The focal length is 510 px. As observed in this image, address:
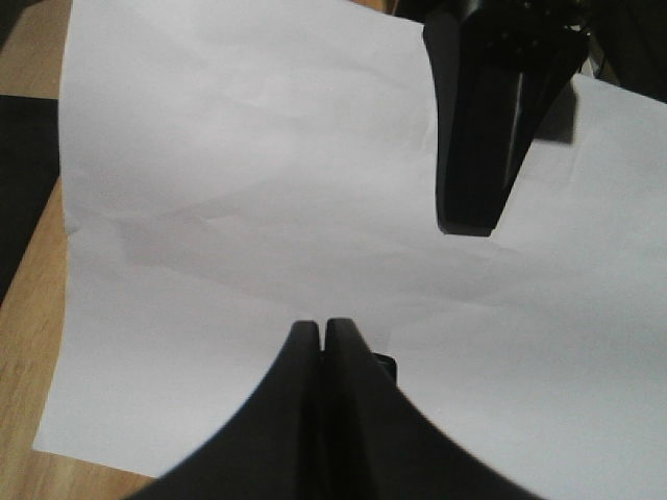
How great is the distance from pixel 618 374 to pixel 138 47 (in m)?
0.305

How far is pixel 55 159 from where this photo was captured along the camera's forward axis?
13.27 inches

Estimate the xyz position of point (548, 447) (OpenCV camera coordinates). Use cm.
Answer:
(10.4, 9.5, 23.3)

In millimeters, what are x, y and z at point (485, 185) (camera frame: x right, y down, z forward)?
(62, -18, 189)

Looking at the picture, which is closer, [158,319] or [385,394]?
[385,394]

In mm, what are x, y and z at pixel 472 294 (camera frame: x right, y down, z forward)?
(80, 31, 267)

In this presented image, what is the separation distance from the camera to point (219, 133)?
0.982 feet

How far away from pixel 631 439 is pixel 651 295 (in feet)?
0.282

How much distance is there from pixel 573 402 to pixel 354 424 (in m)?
0.204

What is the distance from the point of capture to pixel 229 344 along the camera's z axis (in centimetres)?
27.1

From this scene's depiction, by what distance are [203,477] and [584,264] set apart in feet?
0.923

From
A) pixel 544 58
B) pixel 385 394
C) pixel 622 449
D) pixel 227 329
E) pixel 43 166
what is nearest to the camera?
pixel 385 394

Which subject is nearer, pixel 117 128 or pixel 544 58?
pixel 544 58

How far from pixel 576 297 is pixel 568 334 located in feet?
0.103

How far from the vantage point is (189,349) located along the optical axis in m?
0.271

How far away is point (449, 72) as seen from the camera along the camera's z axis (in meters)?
0.177

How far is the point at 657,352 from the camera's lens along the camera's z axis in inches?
9.61

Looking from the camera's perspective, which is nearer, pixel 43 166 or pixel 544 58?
pixel 544 58

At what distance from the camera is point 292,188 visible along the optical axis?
0.975ft

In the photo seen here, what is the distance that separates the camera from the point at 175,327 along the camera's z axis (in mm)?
277

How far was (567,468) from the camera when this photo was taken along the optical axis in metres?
0.229

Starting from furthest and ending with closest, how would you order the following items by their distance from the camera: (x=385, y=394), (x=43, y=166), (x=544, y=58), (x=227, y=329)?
(x=43, y=166), (x=227, y=329), (x=544, y=58), (x=385, y=394)

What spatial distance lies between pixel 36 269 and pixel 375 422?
0.942 feet
